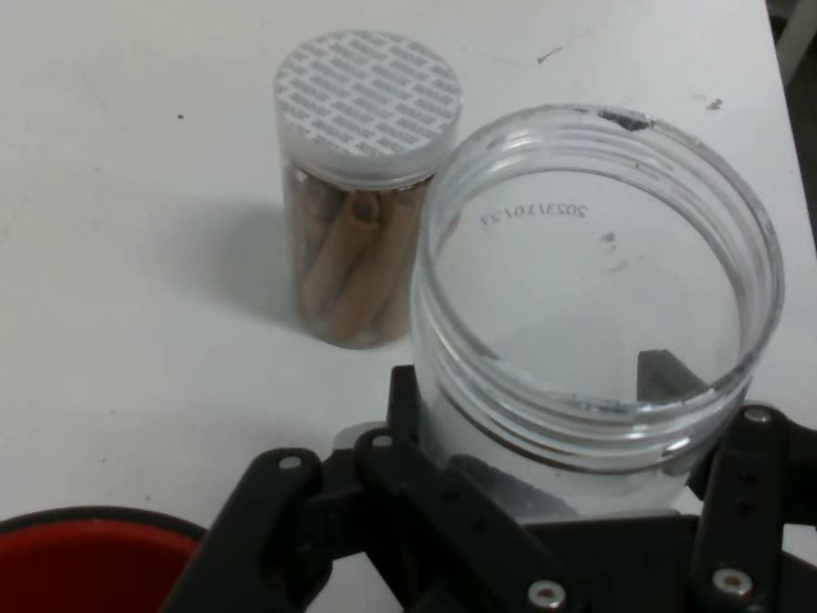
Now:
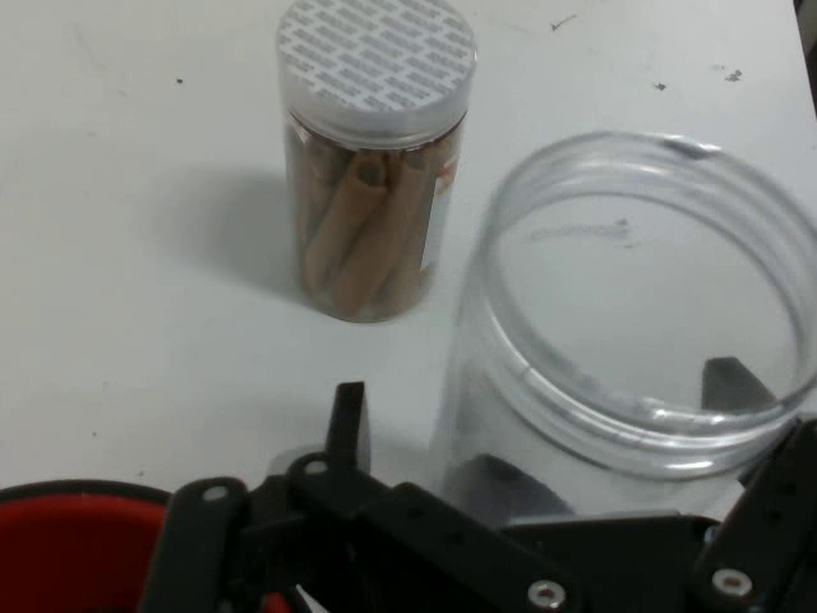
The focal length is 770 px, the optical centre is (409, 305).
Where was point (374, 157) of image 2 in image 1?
[367, 196]
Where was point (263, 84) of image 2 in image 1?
[261, 119]
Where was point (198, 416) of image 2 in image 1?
[201, 442]
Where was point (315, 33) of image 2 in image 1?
[310, 83]
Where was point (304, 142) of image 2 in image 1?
[301, 182]
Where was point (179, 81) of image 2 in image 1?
[180, 116]
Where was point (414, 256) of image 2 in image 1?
[406, 286]
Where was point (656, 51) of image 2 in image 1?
[639, 82]
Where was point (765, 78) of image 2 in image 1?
[744, 106]
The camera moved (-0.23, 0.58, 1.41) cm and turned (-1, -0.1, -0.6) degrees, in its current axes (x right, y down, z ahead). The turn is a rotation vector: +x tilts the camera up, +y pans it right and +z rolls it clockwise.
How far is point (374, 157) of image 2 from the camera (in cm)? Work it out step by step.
Match in image 1: (367, 196)
Lens distortion: small
Without the rotation = (367, 196) rotated by (1, 0.1, 0.6) degrees = (369, 182)
Disparity in y = 182 - 157 = 25 px
Pixels from centre = 182 - 305 = -123 px
Depth = (focal length * move down - pixels from centre * move ahead) / disparity = (770 * 0.58 - (-123) * 1.41) / 25 = (446.6 - (-173.43)) / 25 = 620.03 / 25 = 24.8 cm
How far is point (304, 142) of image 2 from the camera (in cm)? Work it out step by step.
Match in image 1: (301, 182)
Lens distortion: small
Without the rotation = (301, 182) rotated by (1, 0.1, 0.6) degrees = (303, 167)
Disparity in y = 167 - 142 = 25 px
Pixels from centre = 167 - 305 = -138 px
Depth = (focal length * move down - pixels from centre * move ahead) / disparity = (770 * 0.58 - (-138) * 1.41) / 25 = (446.6 - (-194.58)) / 25 = 641.18 / 25 = 25.6 cm
